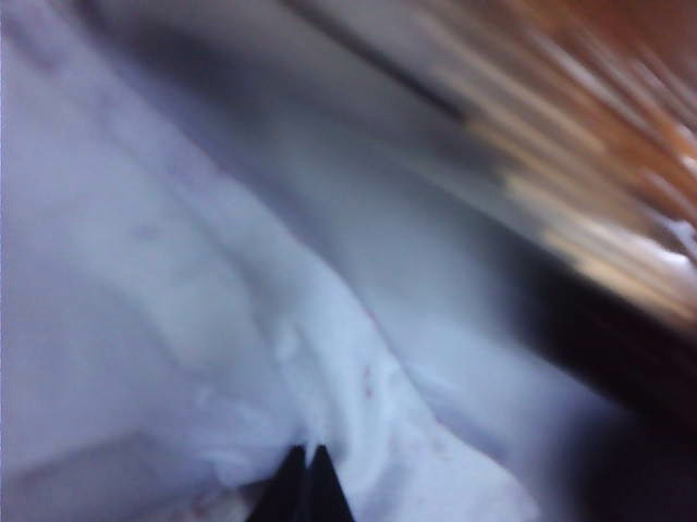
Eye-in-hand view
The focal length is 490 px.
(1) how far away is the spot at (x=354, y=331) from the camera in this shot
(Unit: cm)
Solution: Depth: 11.3 centimeters.
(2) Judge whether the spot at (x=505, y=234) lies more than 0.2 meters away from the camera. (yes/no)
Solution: no
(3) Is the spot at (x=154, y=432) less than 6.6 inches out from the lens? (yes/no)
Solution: yes
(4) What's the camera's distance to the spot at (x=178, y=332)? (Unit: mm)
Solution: Depth: 100 millimeters.
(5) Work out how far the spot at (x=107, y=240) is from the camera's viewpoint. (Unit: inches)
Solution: Maybe 3.6 inches.
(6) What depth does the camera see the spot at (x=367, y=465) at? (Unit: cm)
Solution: I'd estimate 11.2 centimeters.
